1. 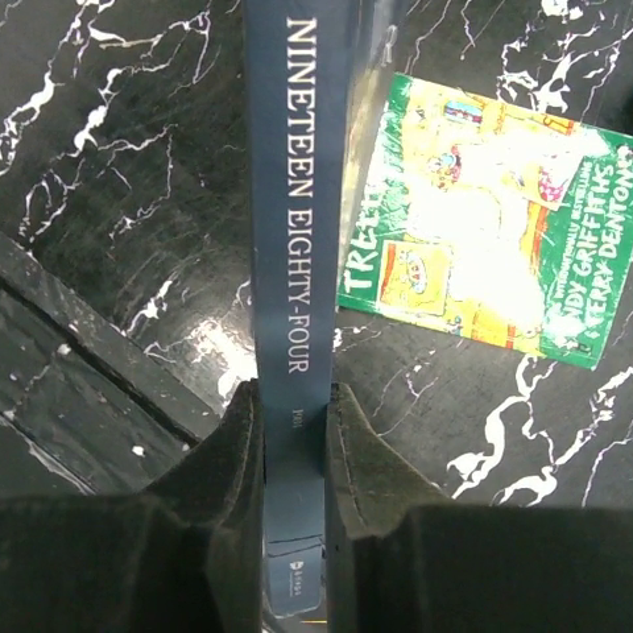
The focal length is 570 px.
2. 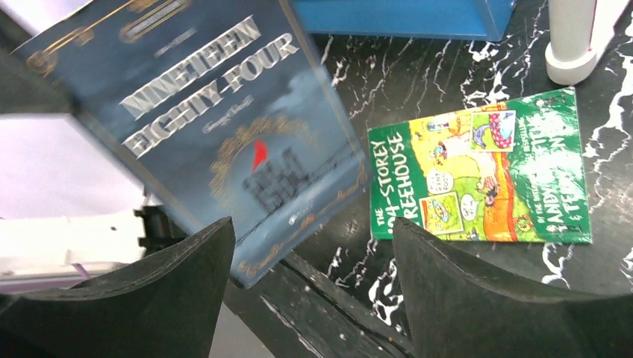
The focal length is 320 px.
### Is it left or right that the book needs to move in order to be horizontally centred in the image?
Left

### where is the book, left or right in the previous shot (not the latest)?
Right

